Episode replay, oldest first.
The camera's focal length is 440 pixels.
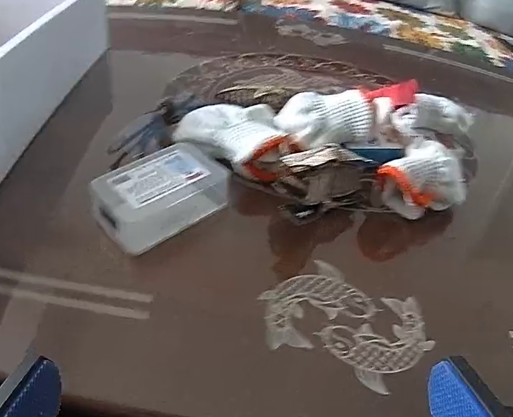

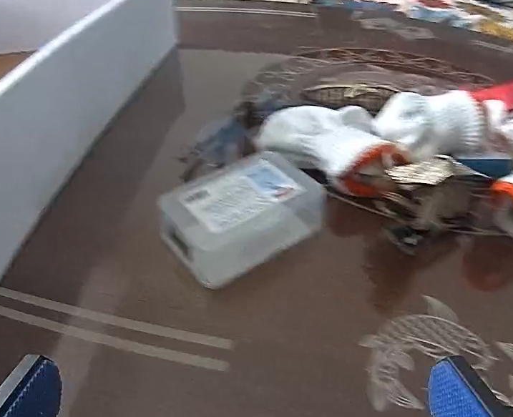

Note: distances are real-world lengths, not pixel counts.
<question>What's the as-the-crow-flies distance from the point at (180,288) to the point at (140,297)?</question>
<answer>Just about 24 millimeters.</answer>
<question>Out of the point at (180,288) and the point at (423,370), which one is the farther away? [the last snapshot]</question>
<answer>The point at (180,288) is farther.</answer>
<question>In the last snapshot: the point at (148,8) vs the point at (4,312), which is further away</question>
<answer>That's the point at (148,8).</answer>
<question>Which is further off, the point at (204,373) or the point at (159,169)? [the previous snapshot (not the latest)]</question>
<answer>The point at (159,169) is the farther one.</answer>
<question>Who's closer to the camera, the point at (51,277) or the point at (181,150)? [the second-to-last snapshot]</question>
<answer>It looks like the point at (51,277) is nearer.</answer>
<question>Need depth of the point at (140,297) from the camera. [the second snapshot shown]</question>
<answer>249 millimeters or so.</answer>
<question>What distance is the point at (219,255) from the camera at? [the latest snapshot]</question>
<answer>The point at (219,255) sits about 241 millimeters away.</answer>
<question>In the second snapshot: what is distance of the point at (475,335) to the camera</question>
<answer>Somewhere near 227 millimeters.</answer>
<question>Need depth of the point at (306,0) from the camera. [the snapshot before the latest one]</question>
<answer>That's 1148 millimeters.</answer>
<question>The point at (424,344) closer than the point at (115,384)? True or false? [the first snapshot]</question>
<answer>false</answer>
